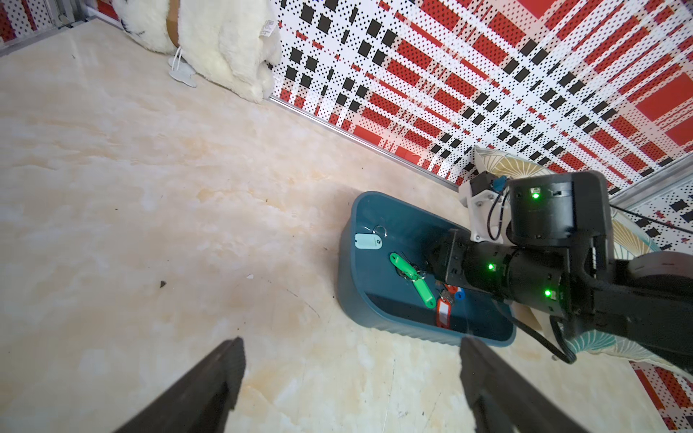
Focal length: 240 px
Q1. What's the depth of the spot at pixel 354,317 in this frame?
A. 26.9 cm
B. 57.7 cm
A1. A

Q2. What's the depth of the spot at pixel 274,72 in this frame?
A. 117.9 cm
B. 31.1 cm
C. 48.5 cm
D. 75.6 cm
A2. C

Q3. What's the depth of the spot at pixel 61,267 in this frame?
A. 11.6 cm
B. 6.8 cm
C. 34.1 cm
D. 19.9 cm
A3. D

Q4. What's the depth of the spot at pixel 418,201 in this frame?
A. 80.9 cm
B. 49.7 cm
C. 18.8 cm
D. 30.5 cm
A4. B

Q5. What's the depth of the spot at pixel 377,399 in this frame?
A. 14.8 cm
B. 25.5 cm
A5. B

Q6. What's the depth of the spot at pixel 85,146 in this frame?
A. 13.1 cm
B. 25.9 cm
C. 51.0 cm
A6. B

